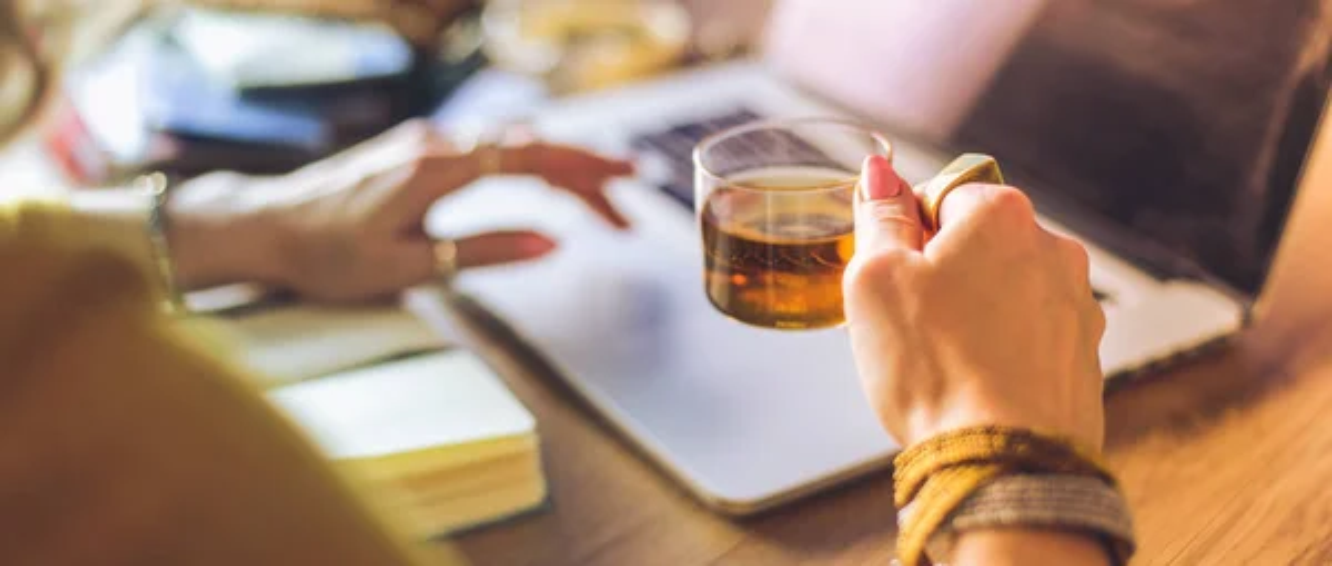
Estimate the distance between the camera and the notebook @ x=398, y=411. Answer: I'd estimate 77.0 cm.
